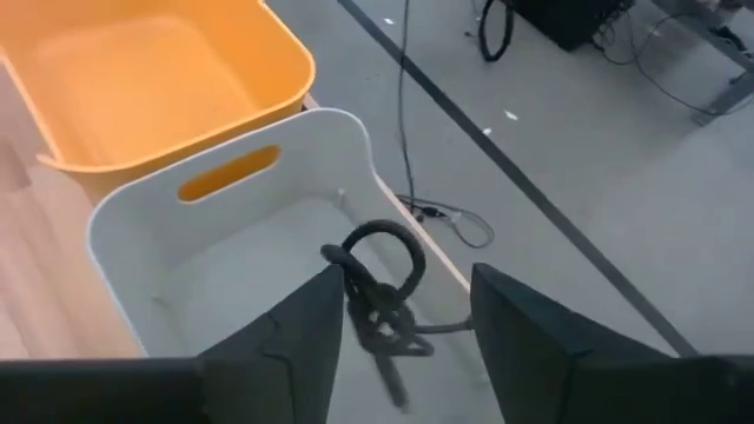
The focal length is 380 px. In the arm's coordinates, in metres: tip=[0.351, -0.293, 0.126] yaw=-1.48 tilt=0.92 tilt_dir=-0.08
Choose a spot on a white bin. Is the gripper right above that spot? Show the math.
White bin: pixel (143, 218)
Going straight down, the gripper lands at: (345, 361)
Offset right in the picture ≈ -0.106 m
Offset up in the picture ≈ 0.050 m
Picture right, in the arm's axes = (cos(yaw), sin(yaw)) = (cos(-1.48), sin(-1.48)) = (0.091, -0.996)
Picture up, in the arm's axes = (-sin(yaw), cos(yaw)) = (0.996, 0.091)
Move = offset right · picture right + offset up · picture up = -0.106 · (0.091, -0.996) + 0.050 · (0.996, 0.091) = (0.040, 0.110) m
Target = tip + move = (0.351, -0.293) + (0.040, 0.110) = (0.391, -0.183) m
Distance to move = √(0.040² + 0.110²) = 0.117 m
Lined up (within 0.02 m)? 0.117 ≥ 0.02, so no
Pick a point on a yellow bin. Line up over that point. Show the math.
Yellow bin: pixel (143, 71)
Going straight down, the gripper lands at: (345, 361)
Offset right in the picture ≈ -0.163 m
Offset up in the picture ≈ 0.201 m
Picture right, in the arm's axes = (cos(yaw), sin(yaw)) = (cos(-1.48), sin(-1.48)) = (0.091, -0.996)
Picture up, in the arm's axes = (-sin(yaw), cos(yaw)) = (0.996, 0.091)
Move = offset right · picture right + offset up · picture up = -0.163 · (0.091, -0.996) + 0.201 · (0.996, 0.091) = (0.185, 0.181) m
Target = tip + move = (0.351, -0.293) + (0.185, 0.181) = (0.536, -0.112) m
Distance to move = √(0.185² + 0.181²) = 0.259 m
Lined up to begin with (within 0.02 m)? 0.259 ≥ 0.02, so no
